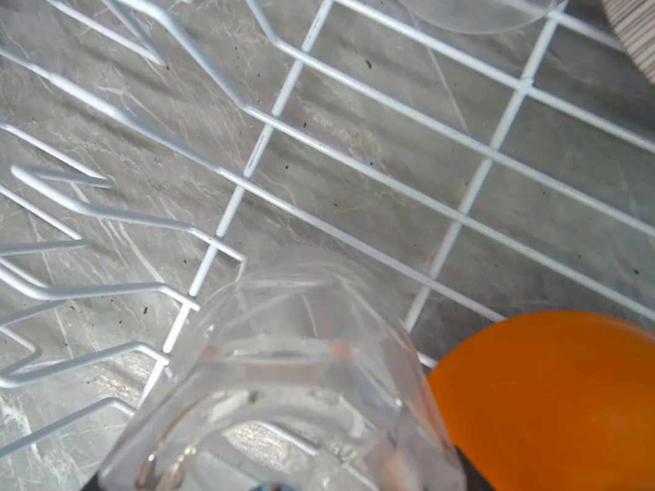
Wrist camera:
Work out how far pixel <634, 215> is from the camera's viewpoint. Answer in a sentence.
I'd say 18.3 cm.

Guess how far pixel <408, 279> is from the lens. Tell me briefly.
Around 18.8 cm.

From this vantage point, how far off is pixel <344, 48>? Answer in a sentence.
Pixel <344, 48> sits about 18.2 cm away.

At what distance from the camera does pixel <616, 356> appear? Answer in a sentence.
It's about 13.4 cm away.

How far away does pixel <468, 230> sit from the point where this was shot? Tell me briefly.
Maybe 18.5 cm.

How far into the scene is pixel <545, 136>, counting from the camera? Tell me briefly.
18.2 cm.

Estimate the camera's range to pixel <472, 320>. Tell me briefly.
Estimated at 18.7 cm.

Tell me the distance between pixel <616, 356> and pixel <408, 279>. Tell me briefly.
approx 7.6 cm

